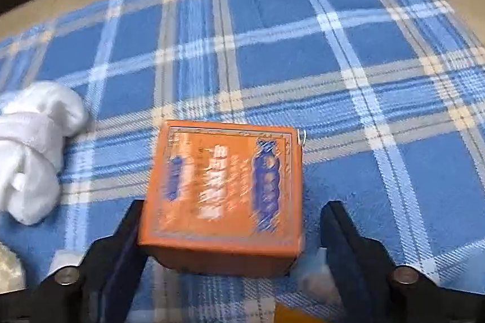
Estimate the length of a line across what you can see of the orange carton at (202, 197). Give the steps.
Actual size ≈ 4.7 cm
Edges: (146, 194), (302, 204)
Size in pixels = √((302 - 146)² + (204 - 194)²) = 156 px
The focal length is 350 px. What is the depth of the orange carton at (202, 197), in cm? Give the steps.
Distance = focal length · actual size / size in pixels = 350 · 4.7 / 156 = 10.5 cm
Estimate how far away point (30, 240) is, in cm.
15.1
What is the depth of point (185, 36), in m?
0.219
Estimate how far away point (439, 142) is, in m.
0.147
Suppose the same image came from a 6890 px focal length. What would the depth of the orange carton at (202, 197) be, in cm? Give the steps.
Distance = focal length · actual size / size in pixels = 6890 · 4.7 / 156 = 207.6 cm
